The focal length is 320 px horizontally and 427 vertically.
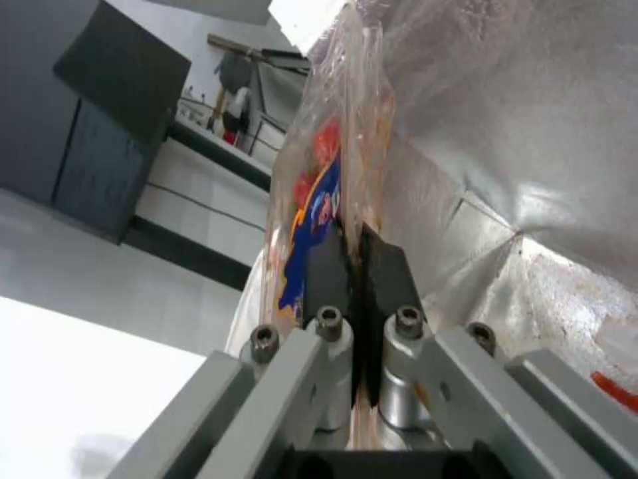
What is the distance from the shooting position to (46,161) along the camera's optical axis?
62.4 centimetres

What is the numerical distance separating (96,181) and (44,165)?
0.279 ft

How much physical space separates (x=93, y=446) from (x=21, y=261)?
0.394 m

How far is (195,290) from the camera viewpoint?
84.5 cm

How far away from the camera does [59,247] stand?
0.693 metres

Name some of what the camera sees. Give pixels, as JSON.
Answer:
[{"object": "clear plastic tray", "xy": [319, 167]}]

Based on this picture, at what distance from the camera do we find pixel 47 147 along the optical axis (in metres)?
0.643

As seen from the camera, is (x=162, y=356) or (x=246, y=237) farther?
(x=246, y=237)

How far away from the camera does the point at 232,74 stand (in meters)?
2.256

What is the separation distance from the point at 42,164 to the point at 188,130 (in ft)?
1.919

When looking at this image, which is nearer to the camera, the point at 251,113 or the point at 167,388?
the point at 167,388

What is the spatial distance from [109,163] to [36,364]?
346 mm

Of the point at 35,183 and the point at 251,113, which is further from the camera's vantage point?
the point at 251,113

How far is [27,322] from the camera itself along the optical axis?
0.615 metres

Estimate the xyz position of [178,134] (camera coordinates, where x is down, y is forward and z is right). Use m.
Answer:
(-0.283, 1.149, -0.503)

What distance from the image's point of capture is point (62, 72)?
30.70 inches

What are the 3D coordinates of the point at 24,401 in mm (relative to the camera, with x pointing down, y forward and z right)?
(264, 702, -643)

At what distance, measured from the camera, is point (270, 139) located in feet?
5.810
